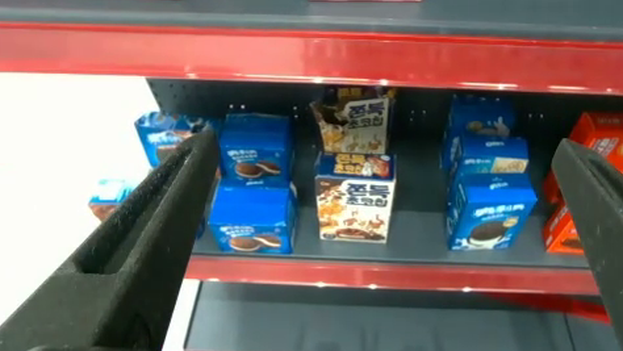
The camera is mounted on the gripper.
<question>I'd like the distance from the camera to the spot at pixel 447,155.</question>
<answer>70 cm.</answer>
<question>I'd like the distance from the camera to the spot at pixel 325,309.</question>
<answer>101 cm.</answer>
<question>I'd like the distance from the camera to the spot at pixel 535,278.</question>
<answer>63 cm.</answer>
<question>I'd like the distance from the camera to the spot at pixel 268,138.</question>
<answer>69 cm.</answer>
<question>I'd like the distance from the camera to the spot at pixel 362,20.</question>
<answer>33 cm.</answer>
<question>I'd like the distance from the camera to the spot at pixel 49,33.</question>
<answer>35 cm.</answer>
